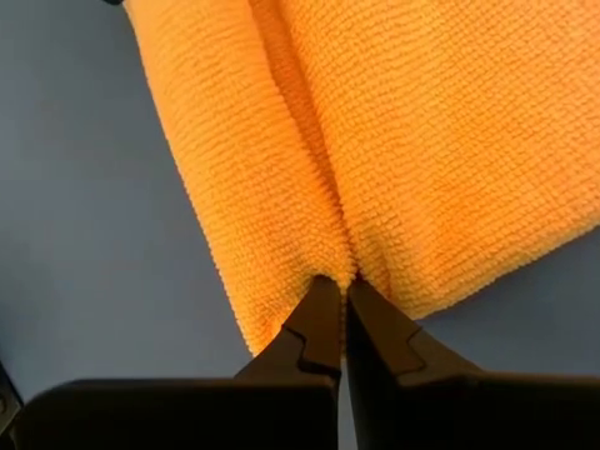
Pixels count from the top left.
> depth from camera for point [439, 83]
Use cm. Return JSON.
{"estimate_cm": 9.8}
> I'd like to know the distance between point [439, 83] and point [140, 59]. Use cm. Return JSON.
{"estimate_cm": 11.3}
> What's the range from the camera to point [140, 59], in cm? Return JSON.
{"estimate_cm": 15.4}
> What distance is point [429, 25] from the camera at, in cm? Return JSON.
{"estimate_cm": 9.8}
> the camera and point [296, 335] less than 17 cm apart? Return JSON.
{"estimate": true}
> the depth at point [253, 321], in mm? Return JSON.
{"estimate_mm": 106}
